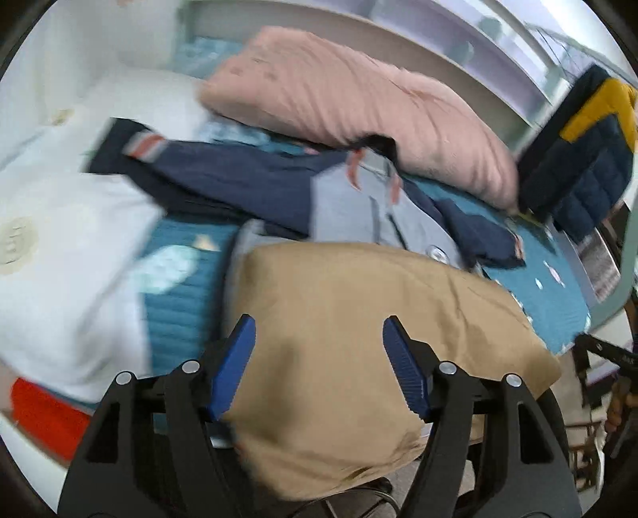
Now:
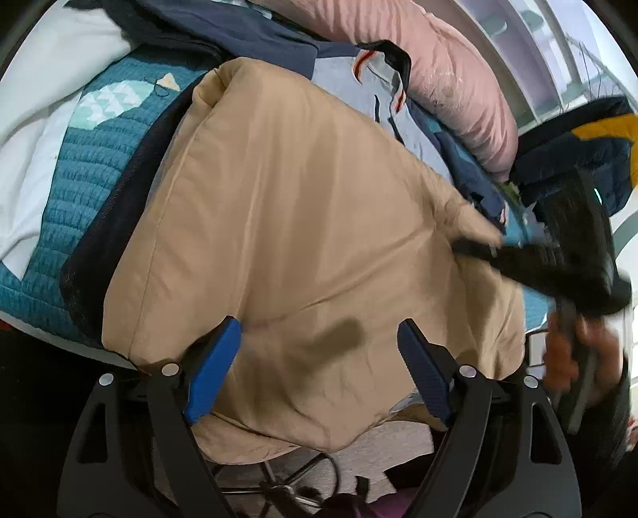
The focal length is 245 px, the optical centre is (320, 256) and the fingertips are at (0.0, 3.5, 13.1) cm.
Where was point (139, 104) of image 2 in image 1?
[191, 270]
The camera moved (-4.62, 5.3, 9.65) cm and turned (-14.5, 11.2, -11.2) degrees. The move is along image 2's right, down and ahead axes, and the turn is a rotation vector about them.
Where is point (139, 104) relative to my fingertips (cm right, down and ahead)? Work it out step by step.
Same point in image 1: (191, 270)
Lens distortion: too large to triangulate
Depth by eye ≈ 14.3 cm
Right of the camera ≈ -16.5 cm
Down from the camera ≈ -13.9 cm
Offset = (right, down, depth) - fingertips = (-16.5, -13.9, 14.3) - (0.0, 3.5, 13.1) = (-16.5, -17.4, 1.2) cm
Between the fingers? no
